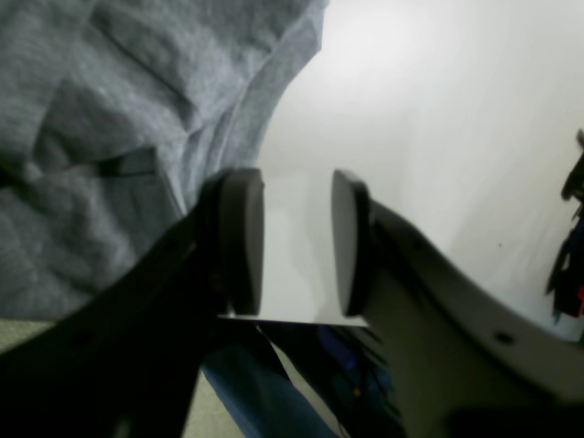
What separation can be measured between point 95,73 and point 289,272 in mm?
175

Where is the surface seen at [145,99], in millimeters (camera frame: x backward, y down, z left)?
(-152, -53, 65)

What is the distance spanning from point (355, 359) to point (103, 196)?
680 mm

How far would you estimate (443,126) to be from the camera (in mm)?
313

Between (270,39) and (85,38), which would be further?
(270,39)

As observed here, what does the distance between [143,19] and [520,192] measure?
1.500 feet

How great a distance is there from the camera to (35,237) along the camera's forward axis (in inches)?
6.42

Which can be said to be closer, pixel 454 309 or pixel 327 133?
pixel 454 309

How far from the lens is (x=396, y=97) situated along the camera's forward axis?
0.271 metres

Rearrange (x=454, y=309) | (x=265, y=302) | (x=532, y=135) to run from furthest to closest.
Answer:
1. (x=532, y=135)
2. (x=265, y=302)
3. (x=454, y=309)

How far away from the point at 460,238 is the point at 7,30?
1.327 feet

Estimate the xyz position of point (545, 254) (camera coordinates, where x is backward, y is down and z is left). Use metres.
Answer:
(-0.527, 0.056, -0.399)

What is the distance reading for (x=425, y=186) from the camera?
322mm

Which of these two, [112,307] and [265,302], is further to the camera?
[265,302]

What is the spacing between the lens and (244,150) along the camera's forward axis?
0.215 metres

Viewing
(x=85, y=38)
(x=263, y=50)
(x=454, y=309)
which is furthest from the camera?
(x=263, y=50)

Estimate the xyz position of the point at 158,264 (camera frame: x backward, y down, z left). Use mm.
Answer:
(-77, 10, 30)

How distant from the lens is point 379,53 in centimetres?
24.9

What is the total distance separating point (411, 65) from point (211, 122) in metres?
0.173

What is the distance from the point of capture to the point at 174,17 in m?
0.158

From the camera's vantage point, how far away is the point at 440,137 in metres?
0.315

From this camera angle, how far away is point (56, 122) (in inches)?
5.45

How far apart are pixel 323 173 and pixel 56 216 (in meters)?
0.166
